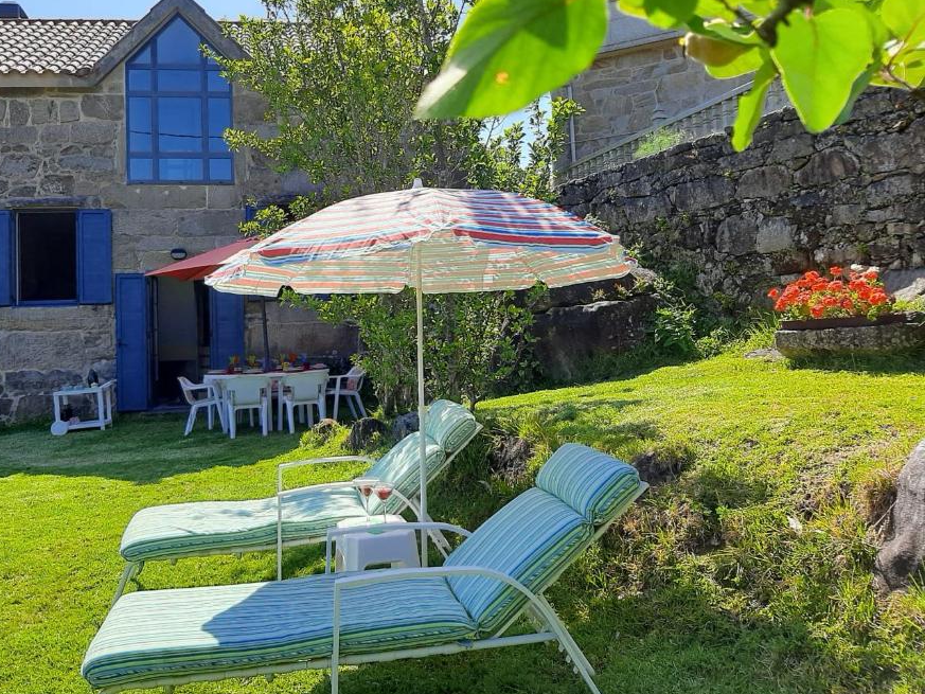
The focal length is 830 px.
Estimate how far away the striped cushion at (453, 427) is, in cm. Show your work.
Edge pixels: (427, 407), (467, 444)
Real size ≈ 30.9 cm
Apparent size = √((467 − 427)² + (444 − 407)²) = 54 px
Depth = focal length × real size / apparent size = 830 × 30.9 / 54 = 474.9 cm
